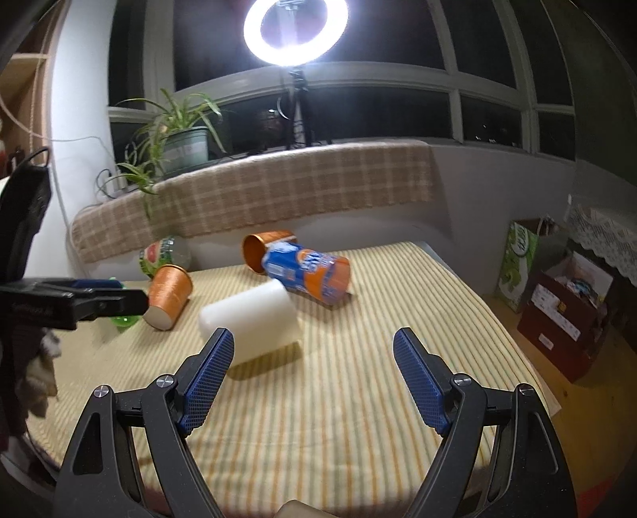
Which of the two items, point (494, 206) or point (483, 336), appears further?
point (494, 206)

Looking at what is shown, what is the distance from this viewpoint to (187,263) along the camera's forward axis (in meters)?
0.465

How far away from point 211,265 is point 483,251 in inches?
26.90

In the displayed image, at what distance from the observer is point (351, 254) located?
1.449ft

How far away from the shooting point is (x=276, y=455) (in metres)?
0.146

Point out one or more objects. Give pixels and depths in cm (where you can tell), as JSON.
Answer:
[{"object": "potted plant", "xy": [178, 138], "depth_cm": 47.1}, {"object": "plaid-covered ledge", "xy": [258, 194], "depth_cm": 44.3}, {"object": "ring light", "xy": [293, 29]}]

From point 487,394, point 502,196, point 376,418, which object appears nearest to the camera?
point 487,394

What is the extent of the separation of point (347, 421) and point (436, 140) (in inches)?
54.05

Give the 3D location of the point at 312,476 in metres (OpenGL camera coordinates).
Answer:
(-0.004, -0.160, -0.128)

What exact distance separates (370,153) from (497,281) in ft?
1.818

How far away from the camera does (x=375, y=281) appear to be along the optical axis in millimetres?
357

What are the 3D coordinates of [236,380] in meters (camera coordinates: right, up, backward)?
(-0.084, -0.124, -0.219)

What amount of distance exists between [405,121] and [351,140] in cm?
32.7

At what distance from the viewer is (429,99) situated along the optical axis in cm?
102.5

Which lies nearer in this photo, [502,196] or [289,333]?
[289,333]

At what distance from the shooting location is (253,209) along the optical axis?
456 millimetres

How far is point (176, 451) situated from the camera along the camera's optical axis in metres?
0.040

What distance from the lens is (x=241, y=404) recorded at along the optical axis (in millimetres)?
193
